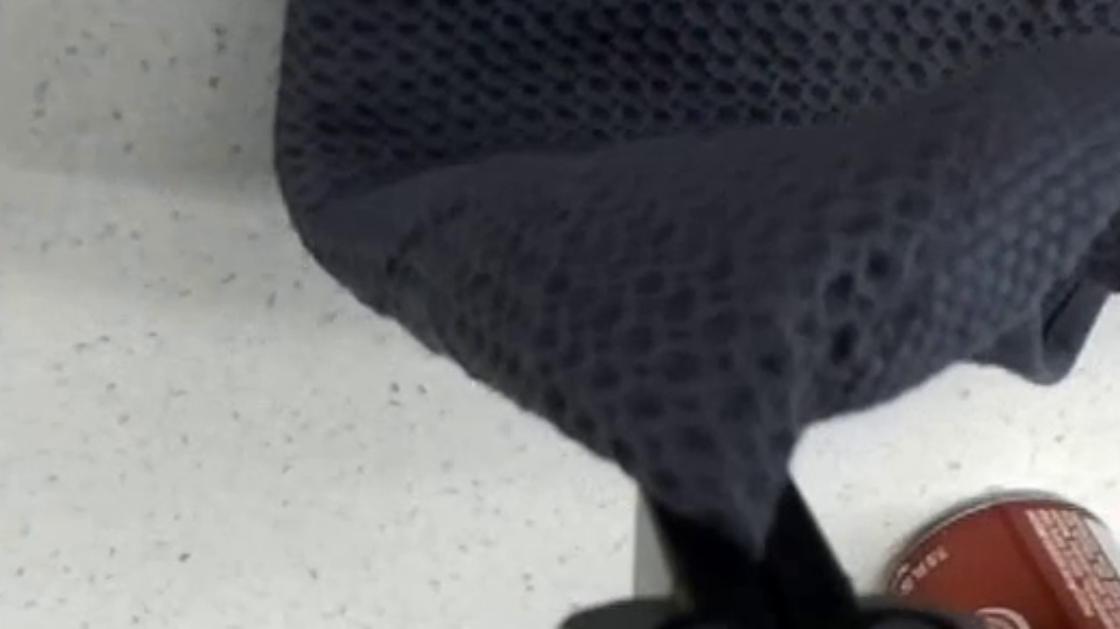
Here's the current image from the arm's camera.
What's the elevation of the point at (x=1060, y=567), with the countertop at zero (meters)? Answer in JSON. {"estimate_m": 0.027}
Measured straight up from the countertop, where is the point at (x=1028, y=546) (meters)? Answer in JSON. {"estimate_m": 0.020}
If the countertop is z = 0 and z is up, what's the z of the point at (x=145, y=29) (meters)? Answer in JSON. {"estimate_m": 0.000}
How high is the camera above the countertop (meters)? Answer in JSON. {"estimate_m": 0.258}
